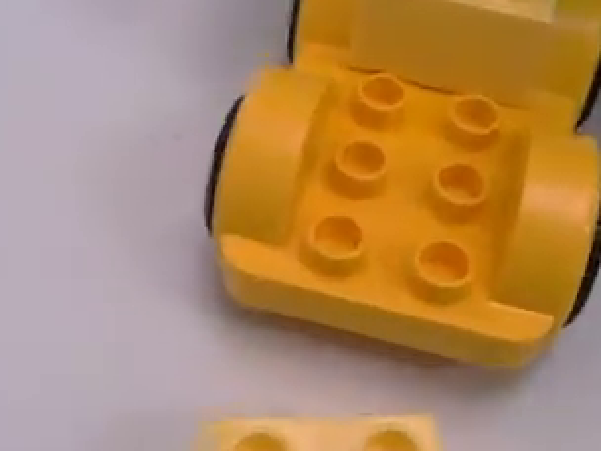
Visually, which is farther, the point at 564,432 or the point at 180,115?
the point at 180,115

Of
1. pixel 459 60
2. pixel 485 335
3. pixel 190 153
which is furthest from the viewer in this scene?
pixel 190 153

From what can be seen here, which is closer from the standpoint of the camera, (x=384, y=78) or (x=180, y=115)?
(x=384, y=78)

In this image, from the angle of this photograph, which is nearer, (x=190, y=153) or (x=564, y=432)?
(x=564, y=432)

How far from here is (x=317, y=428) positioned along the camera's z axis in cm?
10.1

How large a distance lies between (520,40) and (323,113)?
35 mm

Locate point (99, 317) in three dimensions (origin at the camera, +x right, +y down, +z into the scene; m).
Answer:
(-0.035, 0.016, 0.133)

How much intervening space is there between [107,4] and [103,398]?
0.326ft

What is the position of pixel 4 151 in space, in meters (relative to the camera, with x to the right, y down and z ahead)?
(-0.059, -0.015, 0.154)

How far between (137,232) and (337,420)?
0.197 feet

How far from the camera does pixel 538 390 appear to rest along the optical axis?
0.422ft

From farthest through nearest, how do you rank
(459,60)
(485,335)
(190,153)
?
(190,153)
(459,60)
(485,335)

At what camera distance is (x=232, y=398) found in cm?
12.5

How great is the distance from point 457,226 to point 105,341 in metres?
0.061

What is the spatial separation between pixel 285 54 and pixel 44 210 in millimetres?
64

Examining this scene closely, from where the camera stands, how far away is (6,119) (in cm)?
15.9

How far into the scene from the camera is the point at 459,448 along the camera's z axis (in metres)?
0.122

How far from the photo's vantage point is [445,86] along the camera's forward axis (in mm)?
137

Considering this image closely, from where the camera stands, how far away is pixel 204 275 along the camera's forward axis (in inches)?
5.48

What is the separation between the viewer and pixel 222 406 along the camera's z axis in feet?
0.408

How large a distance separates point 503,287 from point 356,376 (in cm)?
3.0

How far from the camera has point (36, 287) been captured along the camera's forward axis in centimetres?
13.6

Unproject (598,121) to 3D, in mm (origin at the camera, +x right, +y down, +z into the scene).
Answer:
(65, -23, 168)
